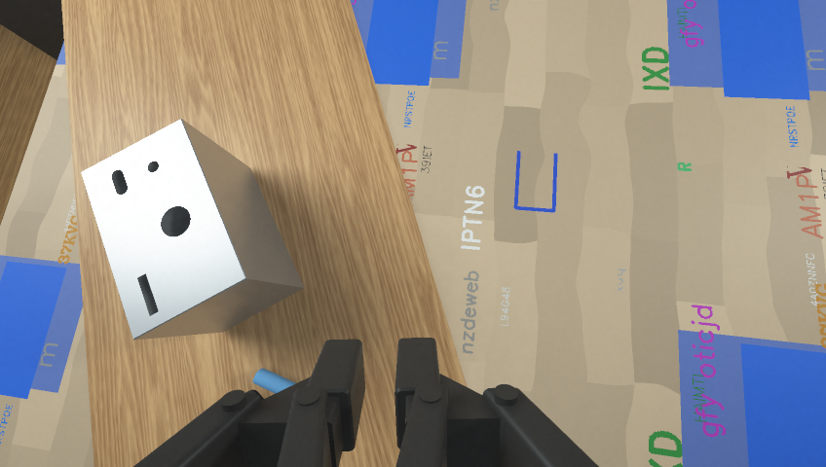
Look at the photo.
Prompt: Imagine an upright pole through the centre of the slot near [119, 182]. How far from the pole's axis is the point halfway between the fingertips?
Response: Approx. 18.8 cm.

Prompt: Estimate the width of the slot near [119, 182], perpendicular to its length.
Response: Approx. 0.7 cm.

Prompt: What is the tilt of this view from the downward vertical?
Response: Approx. 13°.

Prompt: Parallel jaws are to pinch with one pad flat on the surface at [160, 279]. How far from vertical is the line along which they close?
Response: Approx. 0°.

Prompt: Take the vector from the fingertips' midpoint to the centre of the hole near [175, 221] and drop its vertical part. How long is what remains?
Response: Approx. 14.3 cm.

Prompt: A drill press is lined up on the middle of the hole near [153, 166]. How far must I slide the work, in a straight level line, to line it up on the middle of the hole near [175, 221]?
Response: Approx. 3.7 cm.

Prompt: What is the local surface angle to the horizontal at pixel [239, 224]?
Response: Approx. 90°.

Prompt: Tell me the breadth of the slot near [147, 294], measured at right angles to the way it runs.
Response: Approx. 0.5 cm.

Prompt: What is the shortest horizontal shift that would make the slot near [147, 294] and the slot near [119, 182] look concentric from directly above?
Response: Approx. 6.9 cm.

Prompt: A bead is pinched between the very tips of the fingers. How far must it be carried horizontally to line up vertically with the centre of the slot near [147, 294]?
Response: Approx. 14.1 cm.

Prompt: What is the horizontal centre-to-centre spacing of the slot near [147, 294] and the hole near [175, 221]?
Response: Approx. 4.1 cm.

